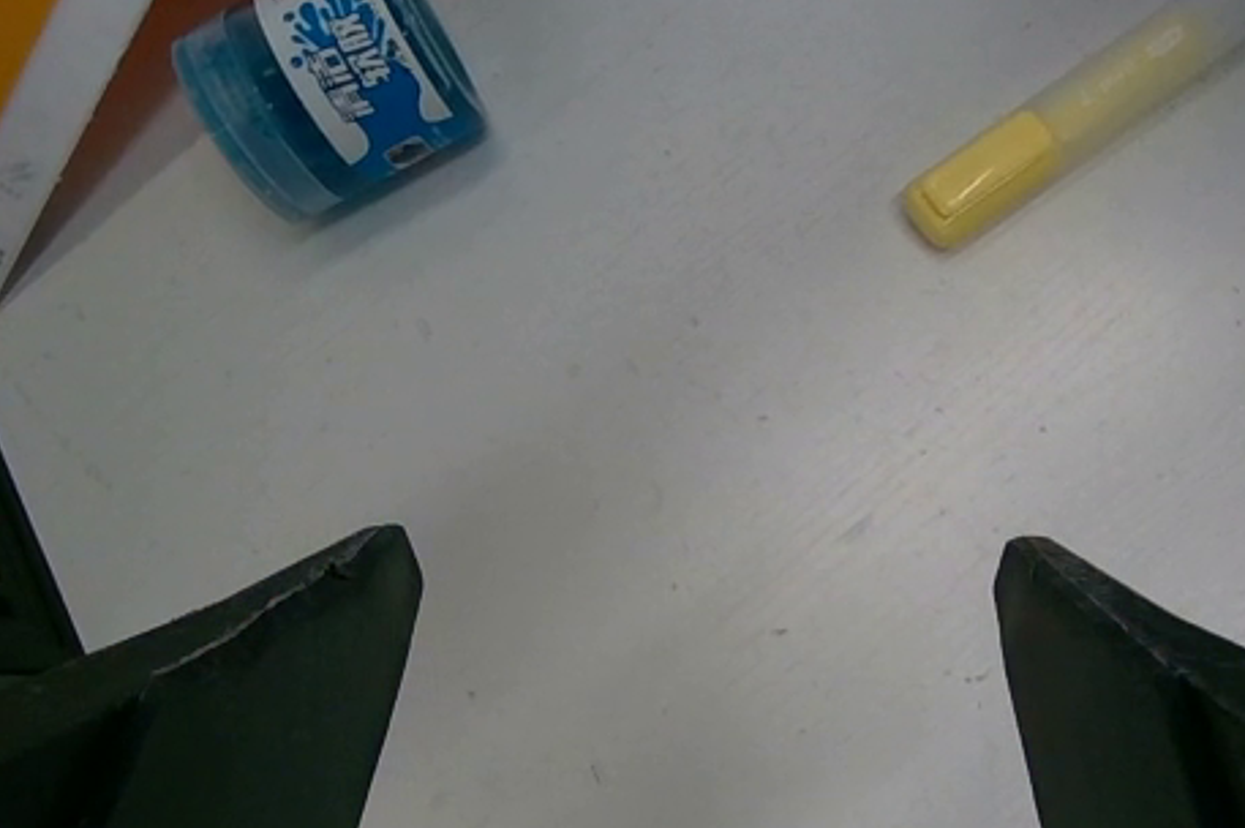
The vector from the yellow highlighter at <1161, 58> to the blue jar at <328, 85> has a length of 25 cm.
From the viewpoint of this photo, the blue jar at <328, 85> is 31 cm away.
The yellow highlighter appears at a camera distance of 32 cm.
